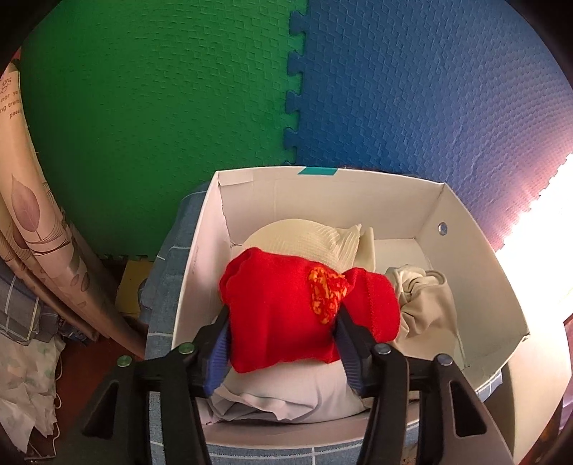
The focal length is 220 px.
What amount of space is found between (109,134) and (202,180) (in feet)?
0.795

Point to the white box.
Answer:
[476, 250]

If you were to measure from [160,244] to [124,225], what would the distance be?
0.389ft

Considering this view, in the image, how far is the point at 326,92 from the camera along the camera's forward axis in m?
0.299

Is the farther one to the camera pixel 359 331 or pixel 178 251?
pixel 178 251

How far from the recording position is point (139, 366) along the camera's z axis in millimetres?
66

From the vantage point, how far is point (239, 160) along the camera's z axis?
400 millimetres

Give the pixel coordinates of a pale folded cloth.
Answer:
(286, 397)

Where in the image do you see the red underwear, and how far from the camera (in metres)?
(286, 314), 0.099 metres

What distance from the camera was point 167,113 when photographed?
0.303 meters

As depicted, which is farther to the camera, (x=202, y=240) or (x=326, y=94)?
(x=326, y=94)

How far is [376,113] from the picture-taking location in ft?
1.057

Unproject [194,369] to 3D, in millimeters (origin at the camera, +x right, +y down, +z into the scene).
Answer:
(-33, 46, 68)

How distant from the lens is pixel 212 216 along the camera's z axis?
193 millimetres

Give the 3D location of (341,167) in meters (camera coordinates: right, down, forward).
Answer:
(0.119, -0.161, 0.420)

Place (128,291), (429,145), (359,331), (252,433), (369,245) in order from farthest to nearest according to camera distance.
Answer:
(128,291), (429,145), (369,245), (252,433), (359,331)

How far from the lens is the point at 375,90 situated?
0.935 feet

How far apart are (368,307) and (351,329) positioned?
33 mm

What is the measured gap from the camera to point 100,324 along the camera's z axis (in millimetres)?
333

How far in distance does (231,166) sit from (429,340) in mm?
425
